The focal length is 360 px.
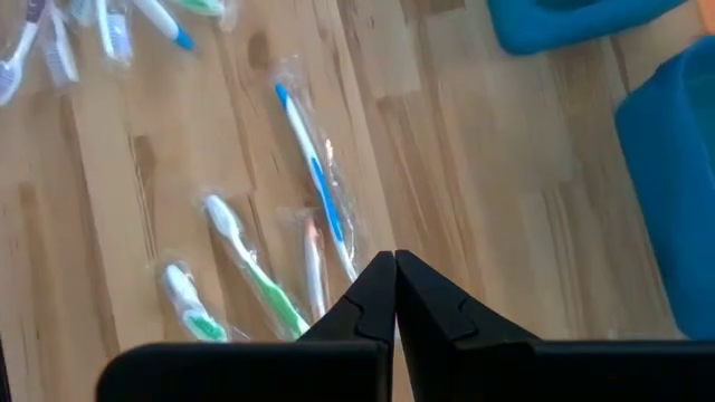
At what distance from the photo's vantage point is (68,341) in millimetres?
267

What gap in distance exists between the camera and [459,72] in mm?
251

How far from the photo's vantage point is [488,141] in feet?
0.812

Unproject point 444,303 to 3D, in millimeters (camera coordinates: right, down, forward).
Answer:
(15, 20, 71)

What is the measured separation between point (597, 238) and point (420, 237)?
116 millimetres

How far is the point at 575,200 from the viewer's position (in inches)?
9.49

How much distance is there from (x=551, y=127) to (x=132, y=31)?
12.35 inches

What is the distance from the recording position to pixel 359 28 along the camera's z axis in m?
0.258

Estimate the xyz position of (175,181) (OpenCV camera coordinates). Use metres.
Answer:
(-0.139, -0.014, 0.265)

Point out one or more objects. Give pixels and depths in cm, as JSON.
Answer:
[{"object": "blue-striped toothbrush", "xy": [323, 190], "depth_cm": 25.4}]

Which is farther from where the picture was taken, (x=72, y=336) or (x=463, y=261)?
(x=72, y=336)

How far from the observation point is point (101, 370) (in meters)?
0.264

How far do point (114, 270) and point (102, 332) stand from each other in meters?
0.046

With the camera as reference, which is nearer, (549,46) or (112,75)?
(549,46)

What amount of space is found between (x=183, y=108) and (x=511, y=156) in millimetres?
238

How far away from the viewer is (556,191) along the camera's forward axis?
0.242m

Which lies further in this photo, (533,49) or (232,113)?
(232,113)

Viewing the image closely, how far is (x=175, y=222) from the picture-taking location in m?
0.263
